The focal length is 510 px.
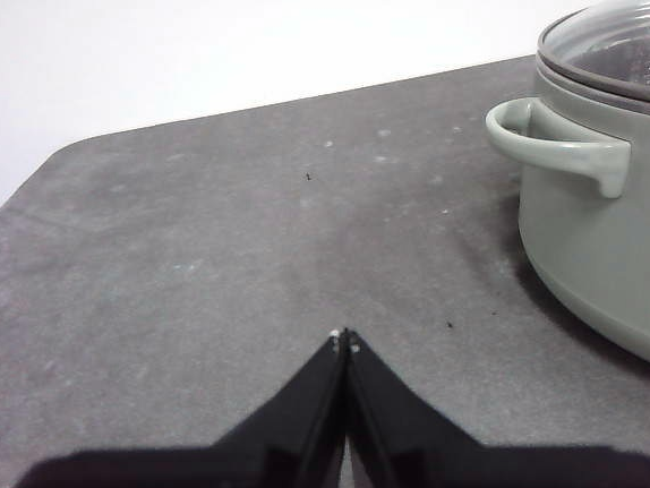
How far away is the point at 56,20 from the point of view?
66.3cm

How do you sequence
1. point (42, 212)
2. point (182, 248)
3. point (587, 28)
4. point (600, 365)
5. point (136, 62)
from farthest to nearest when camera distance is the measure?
point (136, 62), point (42, 212), point (182, 248), point (587, 28), point (600, 365)

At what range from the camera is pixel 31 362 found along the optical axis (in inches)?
13.37

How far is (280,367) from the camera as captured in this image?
297 millimetres

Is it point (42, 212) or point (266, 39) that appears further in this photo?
point (266, 39)

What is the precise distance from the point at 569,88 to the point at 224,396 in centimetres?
23.1

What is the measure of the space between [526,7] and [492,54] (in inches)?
2.95

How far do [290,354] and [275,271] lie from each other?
9.1 centimetres

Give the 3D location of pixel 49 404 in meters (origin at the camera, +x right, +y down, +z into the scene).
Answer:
(-0.159, 0.093, 0.304)

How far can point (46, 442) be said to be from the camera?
28.0cm

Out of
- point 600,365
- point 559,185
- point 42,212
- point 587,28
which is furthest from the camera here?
point 42,212

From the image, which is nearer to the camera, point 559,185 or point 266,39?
point 559,185

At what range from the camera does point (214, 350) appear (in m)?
0.319

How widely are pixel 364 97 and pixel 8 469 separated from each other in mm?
576

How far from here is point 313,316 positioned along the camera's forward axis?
330 mm

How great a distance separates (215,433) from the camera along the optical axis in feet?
0.872

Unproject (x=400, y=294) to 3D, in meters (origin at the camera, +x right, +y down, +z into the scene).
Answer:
(0.049, 0.033, 0.334)

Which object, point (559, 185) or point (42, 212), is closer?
point (559, 185)

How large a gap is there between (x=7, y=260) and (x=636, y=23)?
0.517 meters

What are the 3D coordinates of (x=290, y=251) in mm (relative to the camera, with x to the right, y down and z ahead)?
(-27, 6, 400)

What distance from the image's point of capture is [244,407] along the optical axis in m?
0.277

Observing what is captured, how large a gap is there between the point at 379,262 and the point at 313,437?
0.952 ft

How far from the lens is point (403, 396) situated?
94mm
